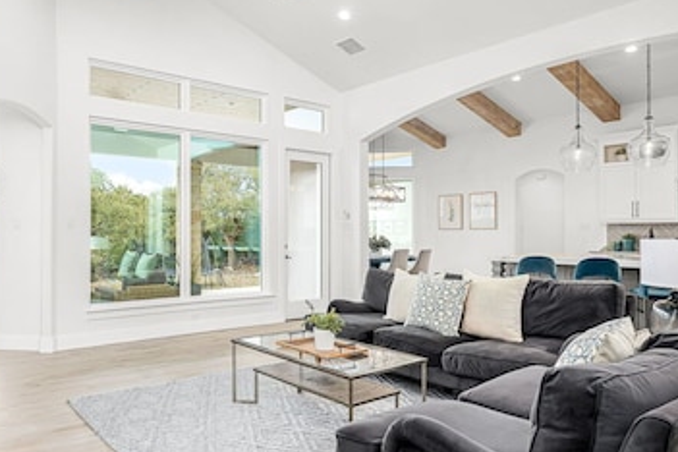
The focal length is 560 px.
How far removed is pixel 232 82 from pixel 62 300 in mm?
3182

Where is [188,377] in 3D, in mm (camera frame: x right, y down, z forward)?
(-1214, 1207, 4353)

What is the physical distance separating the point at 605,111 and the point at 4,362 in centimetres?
811

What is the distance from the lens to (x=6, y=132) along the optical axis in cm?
530

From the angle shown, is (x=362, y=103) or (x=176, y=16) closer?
(x=176, y=16)

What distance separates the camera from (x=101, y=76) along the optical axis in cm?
565

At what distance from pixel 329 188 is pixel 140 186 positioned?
2.72m

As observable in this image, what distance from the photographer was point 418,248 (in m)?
11.0

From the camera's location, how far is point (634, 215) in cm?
824

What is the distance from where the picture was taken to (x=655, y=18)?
505cm

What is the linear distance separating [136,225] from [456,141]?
6454mm

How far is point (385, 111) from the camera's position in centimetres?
737

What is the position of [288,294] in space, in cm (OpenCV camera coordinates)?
(-69, 90, 730)

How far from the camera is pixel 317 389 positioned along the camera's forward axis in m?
3.20

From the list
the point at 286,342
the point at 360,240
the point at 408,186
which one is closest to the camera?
the point at 286,342

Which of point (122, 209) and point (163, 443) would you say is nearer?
point (163, 443)

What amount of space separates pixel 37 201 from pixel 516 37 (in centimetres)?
511

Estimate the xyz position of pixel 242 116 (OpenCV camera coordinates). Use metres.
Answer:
(-1.22, -1.34, 6.85)

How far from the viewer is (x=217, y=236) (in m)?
6.57

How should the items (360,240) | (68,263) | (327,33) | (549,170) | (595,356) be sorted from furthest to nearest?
(549,170), (360,240), (327,33), (68,263), (595,356)

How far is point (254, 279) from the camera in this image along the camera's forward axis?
22.7ft

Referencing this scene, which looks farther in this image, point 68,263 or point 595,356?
point 68,263

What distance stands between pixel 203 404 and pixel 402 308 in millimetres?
1866
